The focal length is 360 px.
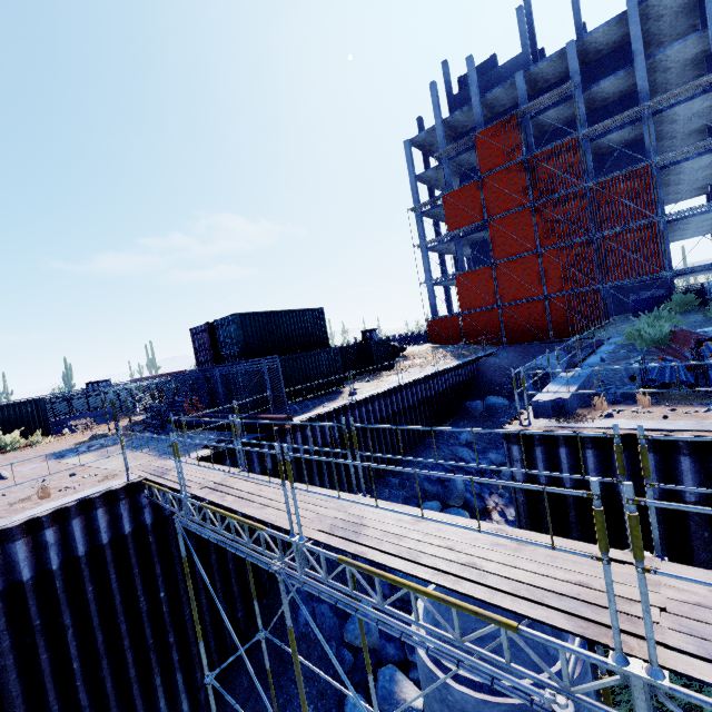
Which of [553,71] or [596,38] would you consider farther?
[553,71]

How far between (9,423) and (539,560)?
28.0 metres

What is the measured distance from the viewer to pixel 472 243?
40.2m

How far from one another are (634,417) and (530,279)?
26.5 metres

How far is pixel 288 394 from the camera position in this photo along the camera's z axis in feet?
60.2

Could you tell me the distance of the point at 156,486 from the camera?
9047 mm

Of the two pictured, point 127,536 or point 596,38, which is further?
point 596,38

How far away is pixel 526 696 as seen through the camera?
319cm

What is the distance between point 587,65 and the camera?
31562 millimetres

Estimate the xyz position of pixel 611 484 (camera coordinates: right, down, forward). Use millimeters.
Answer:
(5373, 2704, 7492)

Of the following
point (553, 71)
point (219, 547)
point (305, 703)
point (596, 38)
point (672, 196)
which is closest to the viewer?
point (305, 703)

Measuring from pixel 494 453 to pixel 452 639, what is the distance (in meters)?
17.0

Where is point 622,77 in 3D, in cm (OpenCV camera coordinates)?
(2077, -2172, 2775)

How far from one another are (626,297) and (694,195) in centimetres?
1511

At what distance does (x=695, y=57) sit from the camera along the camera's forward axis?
88.1 ft

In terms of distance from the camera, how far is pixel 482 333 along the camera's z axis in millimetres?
34938

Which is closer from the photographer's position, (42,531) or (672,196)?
(42,531)

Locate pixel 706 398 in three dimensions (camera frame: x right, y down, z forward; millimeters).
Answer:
(8273, 1009, 8391)

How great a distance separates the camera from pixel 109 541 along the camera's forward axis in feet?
29.9

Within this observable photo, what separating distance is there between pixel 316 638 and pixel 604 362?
15.7 m

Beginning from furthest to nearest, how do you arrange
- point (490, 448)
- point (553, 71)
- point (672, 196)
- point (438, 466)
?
1. point (672, 196)
2. point (553, 71)
3. point (490, 448)
4. point (438, 466)

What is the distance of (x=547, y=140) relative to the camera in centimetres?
3431

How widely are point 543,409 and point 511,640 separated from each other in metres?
5.84
